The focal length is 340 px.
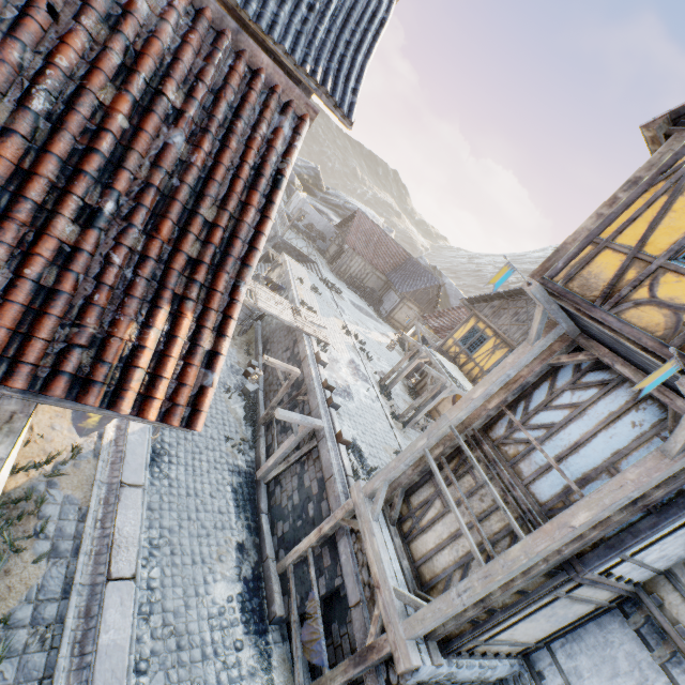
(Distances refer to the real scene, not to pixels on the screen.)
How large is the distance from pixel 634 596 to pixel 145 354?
9705mm

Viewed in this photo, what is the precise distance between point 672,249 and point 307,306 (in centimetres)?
1653

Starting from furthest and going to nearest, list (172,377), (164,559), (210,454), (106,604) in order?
(210,454)
(164,559)
(106,604)
(172,377)

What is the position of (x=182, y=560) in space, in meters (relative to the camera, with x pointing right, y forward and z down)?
(-3.92, 8.39, 5.34)

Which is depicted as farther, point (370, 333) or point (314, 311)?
point (370, 333)

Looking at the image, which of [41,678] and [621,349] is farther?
[621,349]

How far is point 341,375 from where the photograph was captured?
51.4 feet

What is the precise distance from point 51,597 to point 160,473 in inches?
236

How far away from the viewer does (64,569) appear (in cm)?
453

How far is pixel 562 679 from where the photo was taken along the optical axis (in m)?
7.10

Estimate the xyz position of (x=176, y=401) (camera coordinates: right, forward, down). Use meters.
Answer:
(-1.52, 3.13, 0.54)

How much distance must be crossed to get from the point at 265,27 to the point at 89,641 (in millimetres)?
9265

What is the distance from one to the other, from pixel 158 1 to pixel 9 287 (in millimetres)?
2806

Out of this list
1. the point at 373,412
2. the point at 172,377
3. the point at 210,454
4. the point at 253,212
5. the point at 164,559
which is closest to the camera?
the point at 172,377

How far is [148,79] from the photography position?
2.99 m

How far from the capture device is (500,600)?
600 centimetres

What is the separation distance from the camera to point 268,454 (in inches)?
503

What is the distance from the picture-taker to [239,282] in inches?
141

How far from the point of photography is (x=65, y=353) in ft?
8.54

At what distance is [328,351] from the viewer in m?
16.7

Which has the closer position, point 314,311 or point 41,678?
point 41,678

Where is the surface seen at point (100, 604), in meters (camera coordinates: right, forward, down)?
(-3.15, 4.45, 3.40)

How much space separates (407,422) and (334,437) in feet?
19.6
